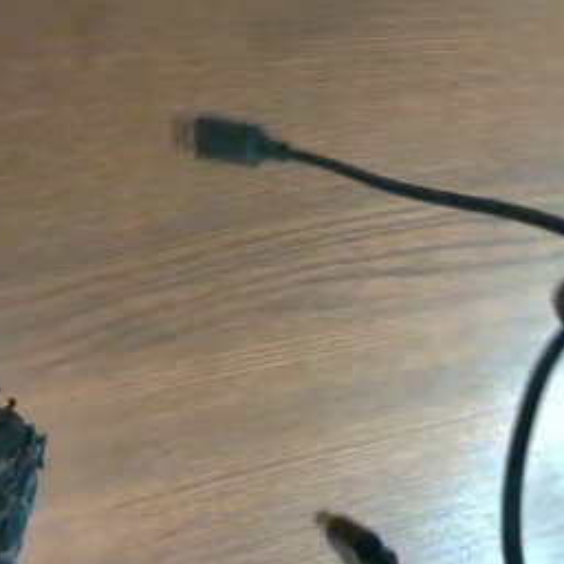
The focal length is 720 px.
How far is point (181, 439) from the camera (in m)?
0.293
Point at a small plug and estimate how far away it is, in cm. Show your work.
Pixel: (214, 137)
Edge pixels: (175, 131), (284, 150)
Apparent size = √((284 - 175)² + (150 - 131)²) = 111 px
Actual size ≈ 4.5 cm
Distance = focal length × actual size / apparent size = 720 × 4.5 / 111 = 29.2 cm
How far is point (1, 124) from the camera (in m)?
0.270
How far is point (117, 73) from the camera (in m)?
0.283
